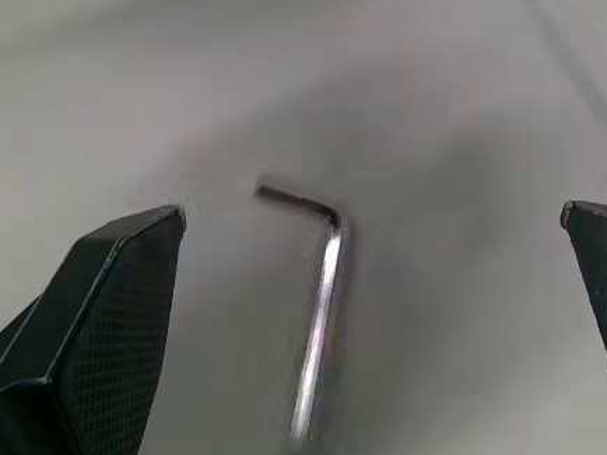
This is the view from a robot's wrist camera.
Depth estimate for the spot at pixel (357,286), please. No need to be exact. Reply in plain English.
The camera is separated from the spot at pixel (357,286) by 142 mm.
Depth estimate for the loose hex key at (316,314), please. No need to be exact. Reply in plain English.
The camera is separated from the loose hex key at (316,314) by 137 mm.
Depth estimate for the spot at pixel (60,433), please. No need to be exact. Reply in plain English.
The camera is separated from the spot at pixel (60,433) by 61 mm.
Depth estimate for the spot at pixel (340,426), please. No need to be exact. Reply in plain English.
The camera is separated from the spot at pixel (340,426) by 127 mm.
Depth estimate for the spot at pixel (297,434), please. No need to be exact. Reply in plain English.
The camera is separated from the spot at pixel (297,434) by 124 mm.
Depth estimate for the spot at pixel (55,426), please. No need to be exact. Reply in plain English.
The camera is separated from the spot at pixel (55,426) by 60 mm.
